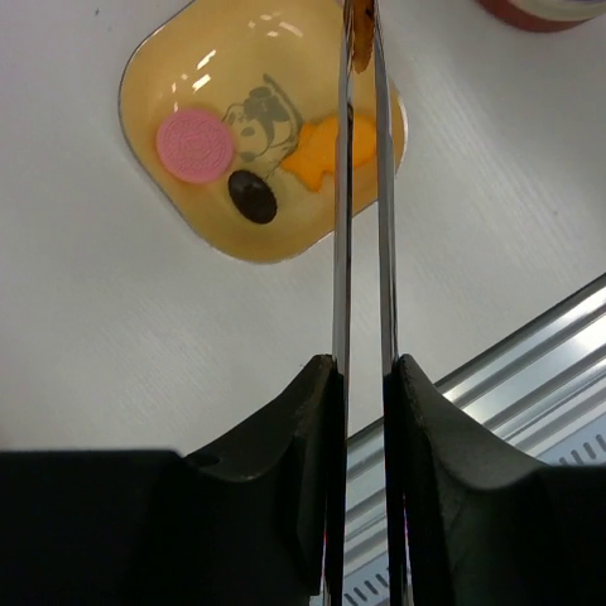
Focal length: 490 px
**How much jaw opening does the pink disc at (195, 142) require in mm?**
Best guess: 44 mm.

